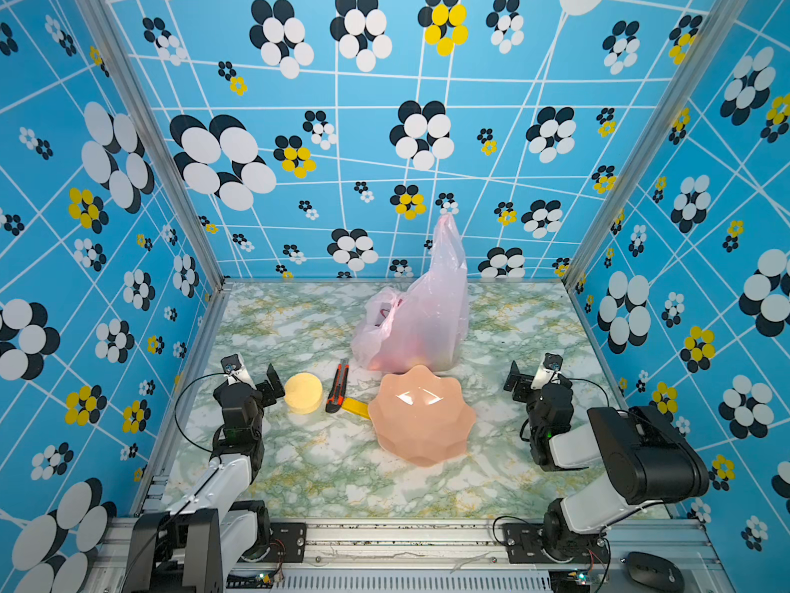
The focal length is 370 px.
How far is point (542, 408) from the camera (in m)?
0.733
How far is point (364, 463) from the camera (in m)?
0.859
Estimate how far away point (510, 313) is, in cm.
114.3
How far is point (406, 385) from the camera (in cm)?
94.8
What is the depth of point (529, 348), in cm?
105.6
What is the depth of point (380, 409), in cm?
90.1
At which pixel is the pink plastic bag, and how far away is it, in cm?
(420, 324), 90.1 cm
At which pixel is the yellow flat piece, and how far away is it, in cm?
(353, 406), 93.8 cm
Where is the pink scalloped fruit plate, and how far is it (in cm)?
(419, 416), 92.7 cm
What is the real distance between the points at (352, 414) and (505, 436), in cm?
37.8
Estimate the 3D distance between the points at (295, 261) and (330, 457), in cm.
64.3
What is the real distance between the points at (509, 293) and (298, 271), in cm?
70.0
